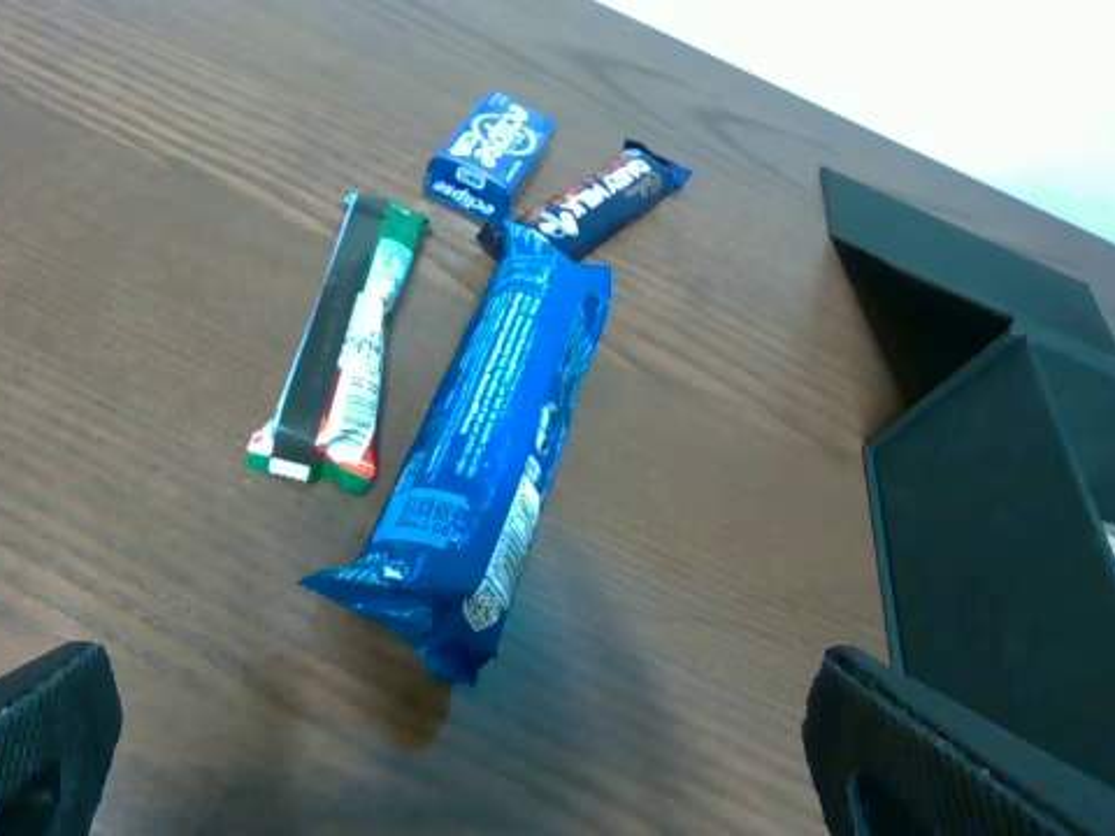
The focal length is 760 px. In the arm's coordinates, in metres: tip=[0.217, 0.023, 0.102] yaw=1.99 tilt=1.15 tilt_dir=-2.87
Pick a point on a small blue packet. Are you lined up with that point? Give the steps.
Small blue packet: at (484, 161)
Going straight down, the gripper lands: below the image
Offset right in the image ≈ 0.041 m
Offset up in the image ≈ 0.264 m
Image right, in the arm's axes = (cos(yaw), sin(yaw)) = (cos(1.99), sin(1.99)) = (-0.407, 0.913)
Image up, in the arm's axes = (-sin(yaw), cos(yaw)) = (-0.913, -0.407)
Move = offset right × image right + offset up × image up = 0.041 × (-0.407, 0.913) + 0.264 × (-0.913, -0.407) = (-0.258, -0.070) m
New position = tip + move = (0.217, 0.023) + (-0.258, -0.070) = (-0.041, -0.047) m
Distance to move = √((-0.258)² + (-0.070)²) = 0.267 m
Lined up (within 0.02 m)? 0.267 ≥ 0.02, so no
